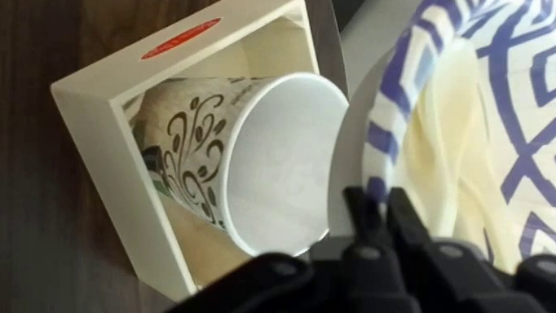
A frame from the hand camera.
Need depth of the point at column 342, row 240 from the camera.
5.4 inches
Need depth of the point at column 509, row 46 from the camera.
8.2 inches
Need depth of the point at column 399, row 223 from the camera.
5.7 inches
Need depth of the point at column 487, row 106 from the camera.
8.4 inches
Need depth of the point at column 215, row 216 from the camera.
10.5 inches
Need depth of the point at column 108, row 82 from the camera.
11.4 inches
